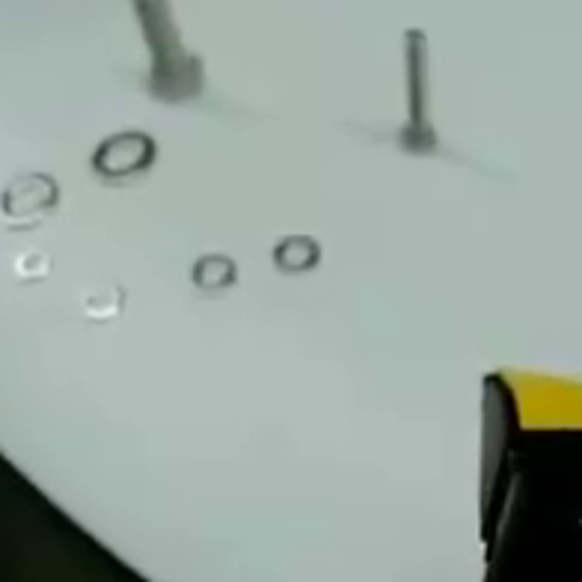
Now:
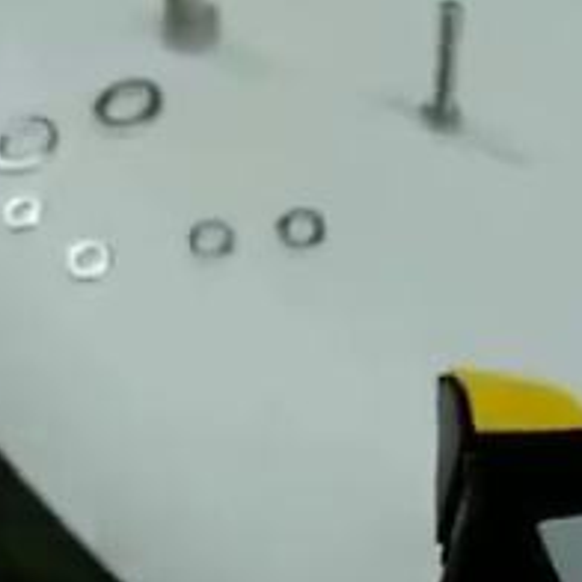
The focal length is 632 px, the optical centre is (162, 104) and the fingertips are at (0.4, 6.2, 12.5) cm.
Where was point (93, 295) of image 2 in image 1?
[107, 335]
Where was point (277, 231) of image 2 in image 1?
[274, 259]
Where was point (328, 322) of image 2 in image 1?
[330, 338]
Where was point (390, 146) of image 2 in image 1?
[374, 172]
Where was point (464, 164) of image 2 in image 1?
[446, 182]
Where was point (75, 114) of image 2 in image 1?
[74, 168]
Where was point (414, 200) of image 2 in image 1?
[400, 219]
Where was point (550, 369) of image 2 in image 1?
[581, 369]
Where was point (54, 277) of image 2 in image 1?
[69, 321]
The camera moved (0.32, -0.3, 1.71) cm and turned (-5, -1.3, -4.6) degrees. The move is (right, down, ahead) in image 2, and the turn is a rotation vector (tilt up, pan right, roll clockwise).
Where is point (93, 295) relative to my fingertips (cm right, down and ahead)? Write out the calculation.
Match in image 1: (107, 335)
Lens distortion: too large to triangulate
Depth ≈ 23.1 cm
Right of the camera ≈ -2.6 cm
Down from the camera ≈ 7.3 cm
Offset = (right, down, depth) - fingertips = (-2.6, 7.3, 23.1) - (0.4, 6.2, 12.5) = (-3.0, 1.1, 10.6) cm
Between the fingers? no
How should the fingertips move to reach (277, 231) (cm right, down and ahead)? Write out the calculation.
Match in image 1: (274, 259)
Lens distortion: too large to triangulate
Depth ≈ 23.4 cm
Right of the camera ≈ 4.4 cm
Down from the camera ≈ 4.9 cm
Offset = (right, down, depth) - fingertips = (4.4, 4.9, 23.4) - (0.4, 6.2, 12.5) = (4.0, -1.3, 10.9) cm
Between the fingers? no
